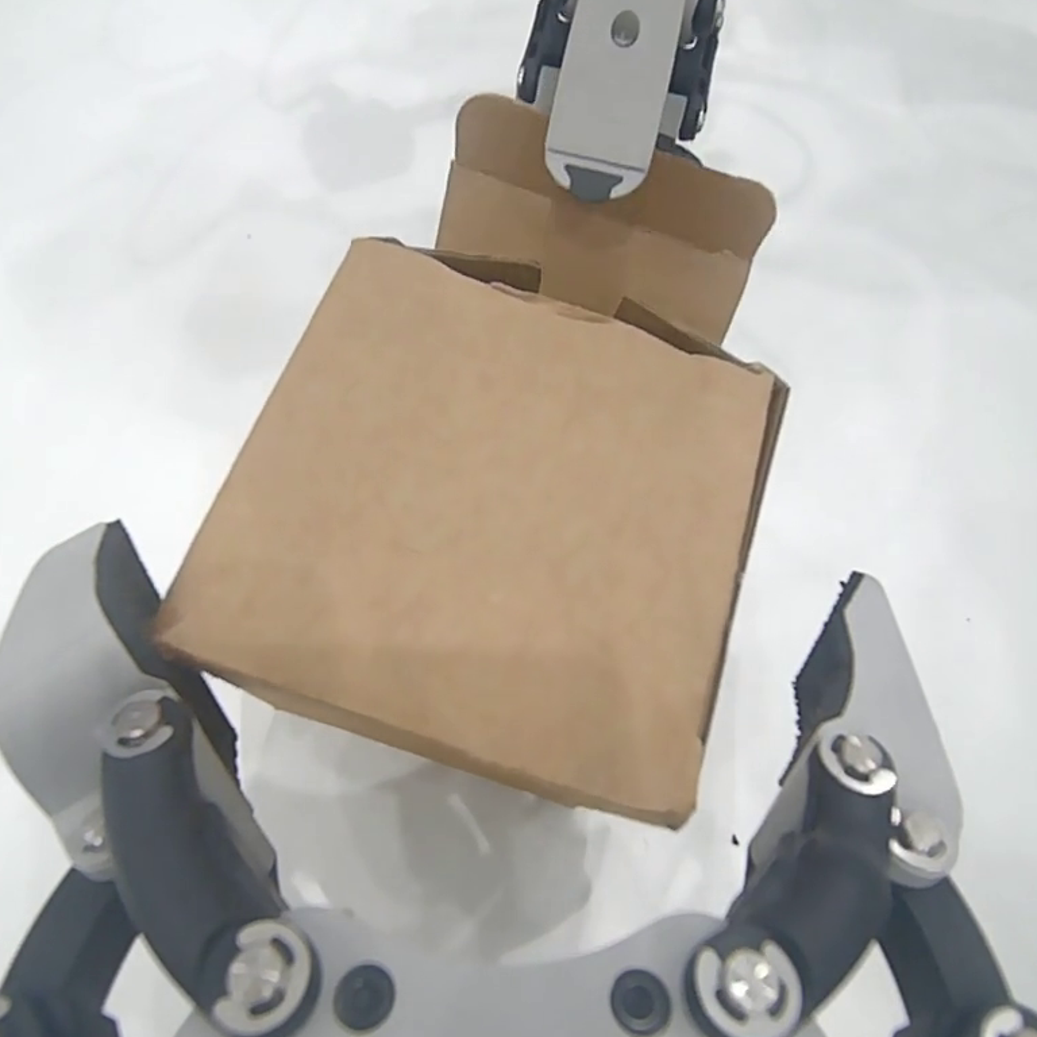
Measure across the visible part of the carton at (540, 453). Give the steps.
Actual span ≈ 8.3 cm
Endpoints: (285, 369), (753, 524)
Span in the image = √((753 - 285)² + (524 - 369)²) = 493 px
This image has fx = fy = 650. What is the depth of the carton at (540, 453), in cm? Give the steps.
Depth = focal length · actual span / span in the image = 650 · 8.3 / 493 = 10.9 cm
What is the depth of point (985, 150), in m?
0.298
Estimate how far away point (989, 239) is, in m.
0.272
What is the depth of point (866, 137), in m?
0.289
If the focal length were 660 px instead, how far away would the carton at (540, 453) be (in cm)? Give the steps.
Depth = focal length · actual span / span in the image = 660 · 8.3 / 493 = 11.1 cm
